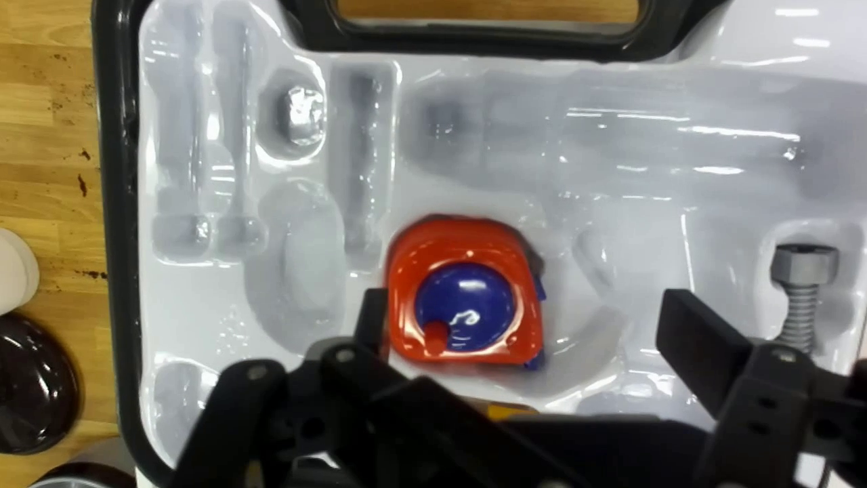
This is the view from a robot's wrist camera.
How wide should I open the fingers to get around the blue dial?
about 3.4 centimetres

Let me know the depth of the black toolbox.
about 20.3 centimetres

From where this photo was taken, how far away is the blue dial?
about 17.2 centimetres

